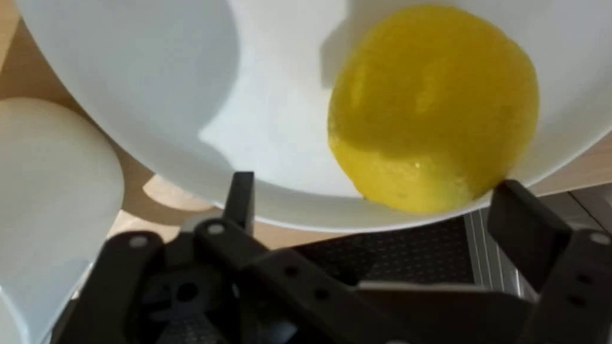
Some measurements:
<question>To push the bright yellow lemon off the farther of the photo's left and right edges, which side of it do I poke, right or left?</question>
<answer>right</answer>
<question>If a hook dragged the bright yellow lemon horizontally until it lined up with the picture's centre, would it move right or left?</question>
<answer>left</answer>
